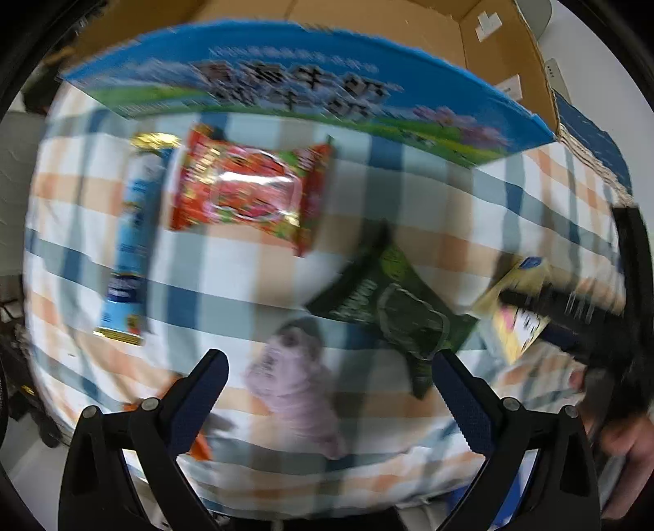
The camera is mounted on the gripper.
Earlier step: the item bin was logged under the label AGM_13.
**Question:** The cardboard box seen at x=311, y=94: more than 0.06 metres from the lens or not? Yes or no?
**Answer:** Yes.

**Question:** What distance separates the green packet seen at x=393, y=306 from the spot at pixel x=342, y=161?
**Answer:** The direct distance between the green packet seen at x=393, y=306 and the spot at pixel x=342, y=161 works out to 0.113 metres.

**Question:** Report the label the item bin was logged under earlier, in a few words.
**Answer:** AGM_13

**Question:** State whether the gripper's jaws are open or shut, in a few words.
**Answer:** open, holding nothing

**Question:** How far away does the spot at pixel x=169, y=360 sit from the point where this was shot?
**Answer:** The image puts the spot at pixel x=169, y=360 at a depth of 0.161 metres.

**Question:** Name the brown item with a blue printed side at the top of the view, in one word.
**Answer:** box

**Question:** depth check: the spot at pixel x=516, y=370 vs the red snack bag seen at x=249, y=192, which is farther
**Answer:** For the spot at pixel x=516, y=370 versus the red snack bag seen at x=249, y=192, the deeper object is the spot at pixel x=516, y=370.

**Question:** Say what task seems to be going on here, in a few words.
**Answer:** picking up items from a cloth

